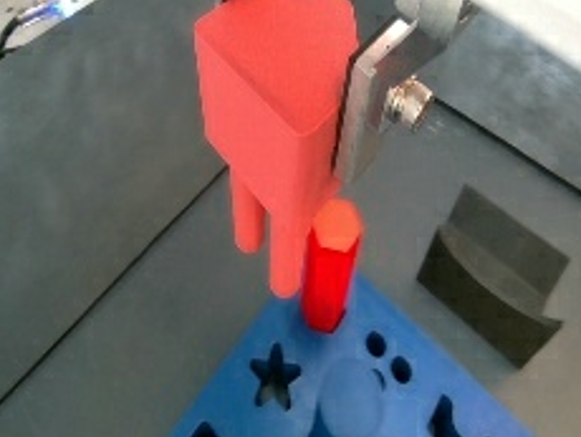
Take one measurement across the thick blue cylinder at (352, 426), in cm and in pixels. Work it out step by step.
Real size ~ 3.6 cm
Endpoints: (316, 418), (377, 433)
Apparent size = sqrt((377 - 316)**2 + (433 - 418)**2) = 63 px
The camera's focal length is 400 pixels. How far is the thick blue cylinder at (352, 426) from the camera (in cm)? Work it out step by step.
Distance from the camera = focal length * real size / apparent size = 400 * 3.6 / 63 = 22.9 cm
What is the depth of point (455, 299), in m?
0.421
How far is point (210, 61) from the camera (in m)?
0.138
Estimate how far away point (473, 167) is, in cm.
53.6
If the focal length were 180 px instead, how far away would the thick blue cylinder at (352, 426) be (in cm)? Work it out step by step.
Distance from the camera = focal length * real size / apparent size = 180 * 3.6 / 63 = 10.3 cm
